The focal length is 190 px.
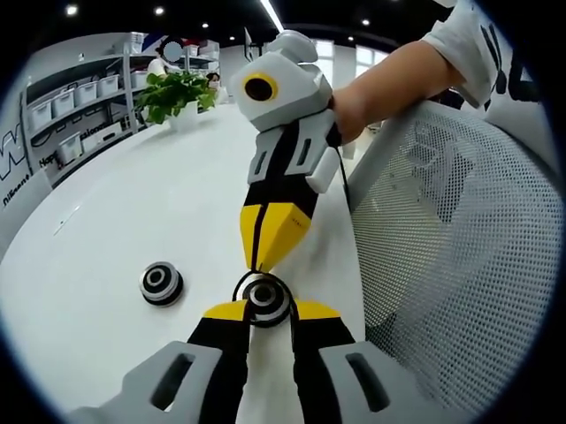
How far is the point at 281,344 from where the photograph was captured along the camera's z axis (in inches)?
4.61

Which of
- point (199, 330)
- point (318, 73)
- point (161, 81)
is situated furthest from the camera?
point (161, 81)

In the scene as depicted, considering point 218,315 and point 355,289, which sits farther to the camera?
point 355,289

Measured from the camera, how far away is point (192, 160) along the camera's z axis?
0.386 metres

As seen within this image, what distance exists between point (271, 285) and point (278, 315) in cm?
2.4

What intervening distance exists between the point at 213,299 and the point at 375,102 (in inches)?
10.91

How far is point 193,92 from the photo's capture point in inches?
23.05

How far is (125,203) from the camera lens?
10.14 inches

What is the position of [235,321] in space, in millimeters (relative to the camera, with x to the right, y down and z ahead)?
(-21, 53, 81)

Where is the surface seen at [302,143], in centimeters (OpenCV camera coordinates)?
(1.8, -5.4, 13.3)

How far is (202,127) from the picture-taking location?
0.690 meters

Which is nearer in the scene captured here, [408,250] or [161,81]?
[408,250]

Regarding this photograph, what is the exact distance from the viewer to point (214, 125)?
69.1 cm

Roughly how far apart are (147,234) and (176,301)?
11.5cm

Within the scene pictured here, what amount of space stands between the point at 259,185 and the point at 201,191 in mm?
176

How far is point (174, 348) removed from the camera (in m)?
0.048

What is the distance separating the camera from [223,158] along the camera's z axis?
38.4 cm

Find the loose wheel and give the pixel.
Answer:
(162, 283)

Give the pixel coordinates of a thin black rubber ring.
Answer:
(237, 284)

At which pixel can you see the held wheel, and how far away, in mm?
(267, 299), 130 mm
